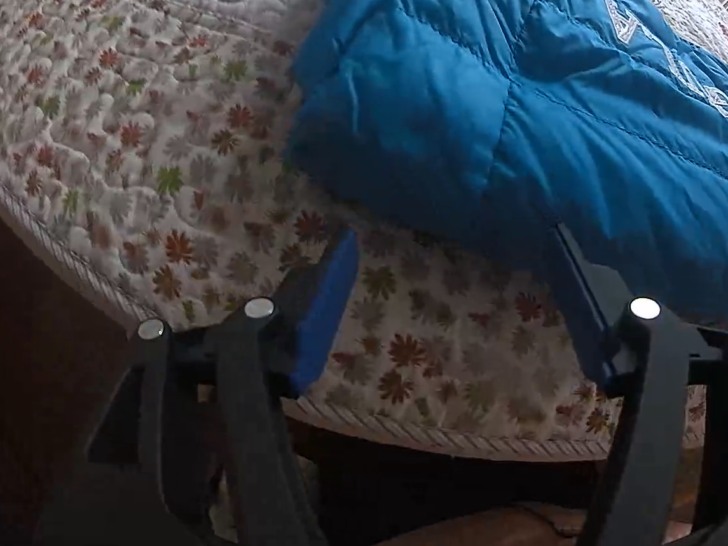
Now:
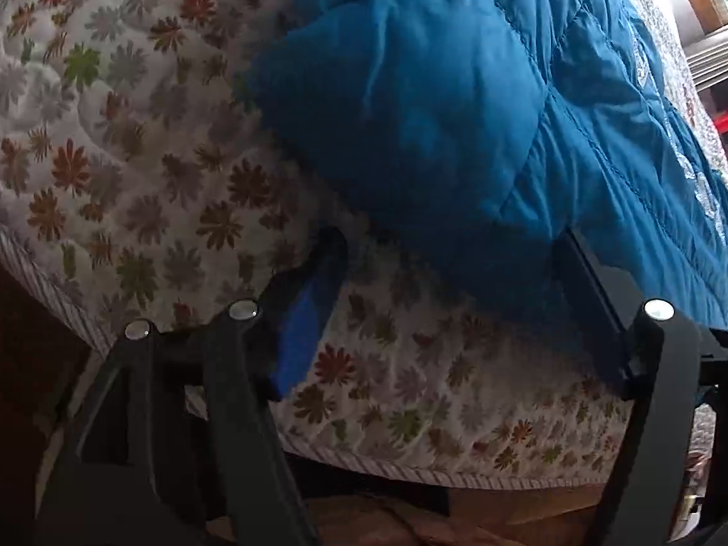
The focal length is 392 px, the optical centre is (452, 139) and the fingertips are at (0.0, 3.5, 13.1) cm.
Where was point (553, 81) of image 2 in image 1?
[519, 71]
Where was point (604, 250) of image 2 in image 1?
[607, 190]
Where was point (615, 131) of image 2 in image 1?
[596, 90]
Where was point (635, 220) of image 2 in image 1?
[638, 157]
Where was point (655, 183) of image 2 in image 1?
[654, 120]
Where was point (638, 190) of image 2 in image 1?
[636, 131]
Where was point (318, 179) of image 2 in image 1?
[364, 210]
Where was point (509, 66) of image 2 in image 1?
[460, 75]
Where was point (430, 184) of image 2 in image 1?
[423, 182]
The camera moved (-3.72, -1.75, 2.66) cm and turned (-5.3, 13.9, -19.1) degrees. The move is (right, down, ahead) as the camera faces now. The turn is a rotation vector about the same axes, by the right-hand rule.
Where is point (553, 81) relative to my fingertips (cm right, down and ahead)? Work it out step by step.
Same point in image 1: (519, 71)
Lens distortion: small
With the camera's turn undone = (519, 71) rotated by (5.3, -13.9, 19.1) degrees = (450, 45)
Disparity in x = 450 − 553 = -103 px
Pixels from centre = 450 − 452 = -2 px
Depth = (focal length × move right − pixels from centre × move ahead) ÷ disparity = (392 × (-3.72) − (-2) × 2.66) ÷ (-103) = (-1458.24 − (-5.32)) ÷ (-103) = -1452.92 ÷ (-103) = 14.1 cm
Right of the camera = (x − centre x) × depth ÷ focal length = (553 − 452) × 14.1 ÷ 392 = 3.6 cm
Down from the camera = (y − centre y) × depth ÷ focal length = (81 − 139) × 14.1 ÷ 392 = -2.1 cm
From the fingertips = (right, down, depth) − fingertips = (3.6, -2.1, 14.1) − (0.0, 3.5, 13.1) = (3.6, -5.6, 1.0) cm
Would the fingertips close on that exact spot? no
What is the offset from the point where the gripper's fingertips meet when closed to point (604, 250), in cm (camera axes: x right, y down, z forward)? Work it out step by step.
Same point in image 1: (607, 190)
Lens distortion: noticeable, but triangulation still works here
With the camera's turn undone = (607, 190) rotated by (5.3, -13.9, 19.1) degrees = (488, 182)
Disparity in x = 488 − 604 = -116 px
Pixels from centre = 488 − 452 = 36 px
Depth = (focal length × move right − pixels from centre × move ahead) ÷ disparity = (392 × (-3.72) − 36 × 2.66) ÷ (-116) = (-1458.24 − 95.76) ÷ (-116) = -1554 ÷ (-116) = 13.4 cm
Right of the camera ≈ 5.7 cm
Down from the camera ≈ 4.1 cm
From the fingertips = (right, down, depth) − fingertips = (5.7, 4.1, 13.4) − (0.0, 3.5, 13.1) = (5.7, 0.6, 0.3) cm
Would the fingertips close on that exact spot? no
